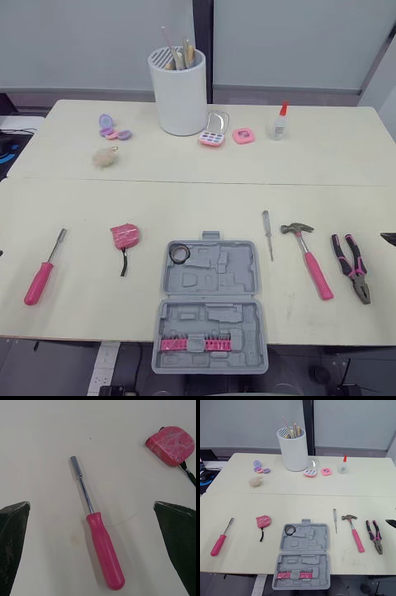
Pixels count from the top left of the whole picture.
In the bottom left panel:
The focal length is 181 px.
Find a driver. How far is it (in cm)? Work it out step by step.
Pixel: (97, 535)
Edge pixels: (73, 456), (118, 589)
Size in the image = sqrt((118 - 73)**2 + (589 - 456)**2) = 140 px
Actual size ~ 17.8 cm
Distance from the camera = focal length * actual size / size in the image = 181 * 17.8 / 140 = 23.0 cm
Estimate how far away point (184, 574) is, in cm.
7.6
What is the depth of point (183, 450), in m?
0.26
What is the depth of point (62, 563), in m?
0.21
